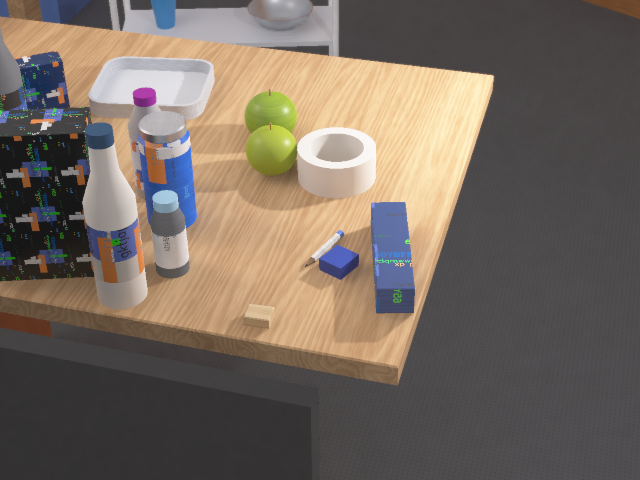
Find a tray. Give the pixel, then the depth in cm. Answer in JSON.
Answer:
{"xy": [162, 74], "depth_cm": 179.8}

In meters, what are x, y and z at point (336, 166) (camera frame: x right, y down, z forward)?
(0.022, -0.099, 1.484)

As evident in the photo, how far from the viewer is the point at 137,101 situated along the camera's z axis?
1.432m

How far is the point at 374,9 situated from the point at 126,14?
1042 millimetres

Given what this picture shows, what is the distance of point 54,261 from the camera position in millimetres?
1353

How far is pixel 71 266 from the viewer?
1360 millimetres

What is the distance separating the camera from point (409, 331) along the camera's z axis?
4.216 feet

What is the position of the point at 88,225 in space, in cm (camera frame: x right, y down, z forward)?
(-26.4, -1.7, 126.2)

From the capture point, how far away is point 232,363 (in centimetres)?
239.6

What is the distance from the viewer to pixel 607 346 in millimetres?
2429

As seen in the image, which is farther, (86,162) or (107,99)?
(107,99)

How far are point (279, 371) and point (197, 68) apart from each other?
0.812 m

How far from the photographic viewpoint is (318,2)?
391.2 centimetres

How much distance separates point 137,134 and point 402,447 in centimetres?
101.0

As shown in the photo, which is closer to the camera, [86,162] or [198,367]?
[198,367]

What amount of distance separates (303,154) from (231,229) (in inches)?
5.94

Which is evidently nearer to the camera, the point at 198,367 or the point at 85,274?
the point at 198,367

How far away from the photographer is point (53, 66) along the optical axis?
5.382ft
